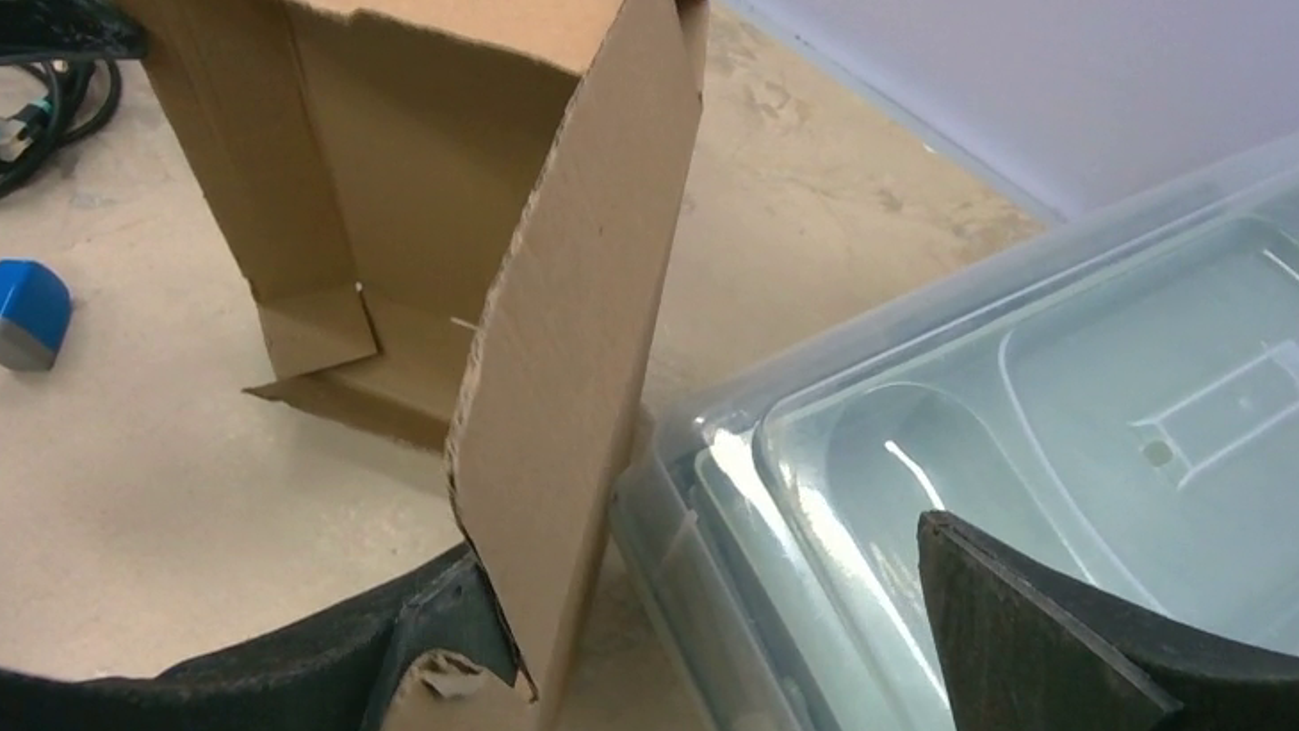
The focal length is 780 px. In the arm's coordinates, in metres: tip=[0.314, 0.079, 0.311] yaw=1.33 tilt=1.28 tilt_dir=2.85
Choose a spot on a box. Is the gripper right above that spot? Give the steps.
Box: at (1173, 396)
Where the gripper would land: (661, 630)
Gap right in the image ≈ 0.180 m
Gap up in the image ≈ 0.073 m
Image right, in the arm's axes = (cos(yaw), sin(yaw)) = (cos(1.33), sin(1.33)) = (0.238, 0.971)
Image up, in the arm's axes = (-sin(yaw), cos(yaw)) = (-0.971, 0.238)
Move = gap right × image right + gap up × image up = 0.180 × (0.238, 0.971) + 0.073 × (-0.971, 0.238) = (-0.028, 0.192) m
Goal = tip + move = (0.314, 0.079) + (-0.028, 0.192) = (0.286, 0.271) m
Distance to move = √((-0.028)² + 0.192²) = 0.194 m
Lined up (within 0.02 m)? 0.194 ≥ 0.02, so no
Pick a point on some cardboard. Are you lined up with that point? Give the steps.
Cardboard: at (366, 93)
Where the gripper would land: (661, 630)
Gap right in the image ≈ -0.137 m
Gap up in the image ≈ 0.202 m
Image right, in the arm's axes = (cos(yaw), sin(yaw)) = (cos(1.33), sin(1.33)) = (0.238, 0.971)
Image up, in the arm's axes = (-sin(yaw), cos(yaw)) = (-0.971, 0.238)
Move = gap right × image right + gap up × image up = -0.137 × (0.238, 0.971) + 0.202 × (-0.971, 0.238) = (-0.229, -0.085) m
Goal = tip + move = (0.314, 0.079) + (-0.229, -0.085) = (0.085, -0.006) m
Distance to move = √((-0.229)² + (-0.085)²) = 0.244 m
Lined up (within 0.02 m)? 0.244 ≥ 0.02, so no
